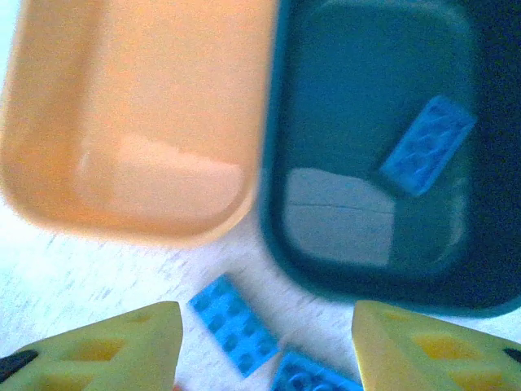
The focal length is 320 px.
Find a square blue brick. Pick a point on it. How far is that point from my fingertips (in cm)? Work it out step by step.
Where the fingertips would meet: pixel (266, 317), depth ~ 9.3 cm
Square blue brick: pixel (241, 334), depth ~ 21.2 cm
Ahead = object depth - fingertip depth = 21.2 - 9.3 = 11.9 cm
Right of the fingertips ~ -1.5 cm
Down from the fingertips ~ 5.6 cm
Distance = sqrt(ahead**2 + right**2 + down**2) = sqrt(11.9**2 + (-1.5)**2 + 5.6**2) = 13.2 cm
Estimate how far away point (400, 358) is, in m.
0.063
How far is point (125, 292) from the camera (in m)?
0.239
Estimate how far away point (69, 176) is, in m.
0.239
